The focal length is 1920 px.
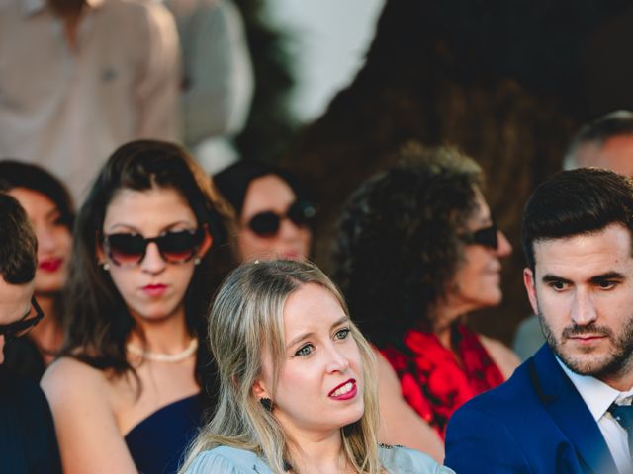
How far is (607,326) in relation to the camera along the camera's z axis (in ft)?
18.6

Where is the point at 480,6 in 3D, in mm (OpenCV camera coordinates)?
(901, -1272, 10552)

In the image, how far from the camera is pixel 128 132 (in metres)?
9.35

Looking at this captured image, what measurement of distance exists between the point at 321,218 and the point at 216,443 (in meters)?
5.48

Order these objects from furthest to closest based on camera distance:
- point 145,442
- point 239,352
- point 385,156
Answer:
point 385,156 → point 145,442 → point 239,352

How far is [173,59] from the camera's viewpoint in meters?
9.51

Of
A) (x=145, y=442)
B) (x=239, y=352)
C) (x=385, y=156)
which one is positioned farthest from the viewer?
(x=385, y=156)

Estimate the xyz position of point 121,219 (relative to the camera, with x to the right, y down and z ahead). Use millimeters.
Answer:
(-724, -64, 7102)

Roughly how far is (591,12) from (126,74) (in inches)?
106

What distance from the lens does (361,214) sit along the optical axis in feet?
26.4

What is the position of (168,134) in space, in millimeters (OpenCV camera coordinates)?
(-729, -505, 9446)

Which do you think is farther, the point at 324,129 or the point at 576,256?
the point at 324,129

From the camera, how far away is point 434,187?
800 cm

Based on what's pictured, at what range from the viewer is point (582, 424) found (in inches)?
225

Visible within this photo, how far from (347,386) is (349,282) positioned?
2.52m

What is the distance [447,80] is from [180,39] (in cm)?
158

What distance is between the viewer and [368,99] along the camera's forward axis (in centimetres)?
1098

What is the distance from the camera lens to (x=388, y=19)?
36.1 ft

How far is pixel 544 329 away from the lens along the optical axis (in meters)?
5.83

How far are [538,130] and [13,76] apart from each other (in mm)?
3183

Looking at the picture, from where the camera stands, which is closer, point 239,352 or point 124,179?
point 239,352

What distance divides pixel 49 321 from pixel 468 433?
108 inches
